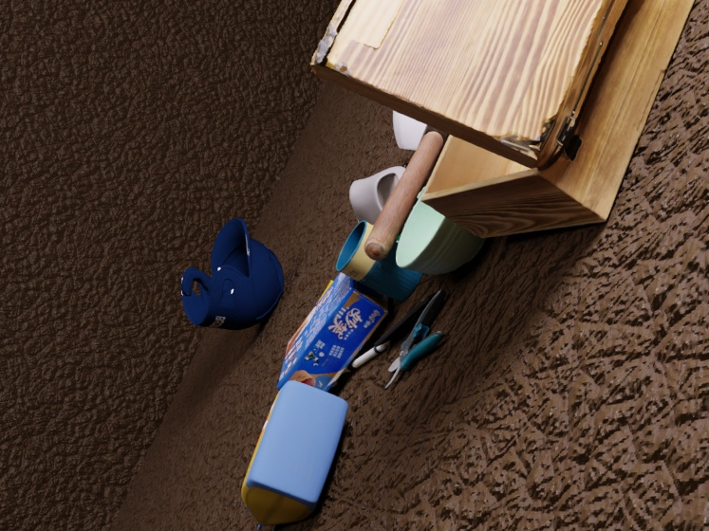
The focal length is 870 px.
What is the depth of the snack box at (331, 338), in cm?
134.7
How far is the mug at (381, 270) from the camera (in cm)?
127.2
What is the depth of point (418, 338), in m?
1.079
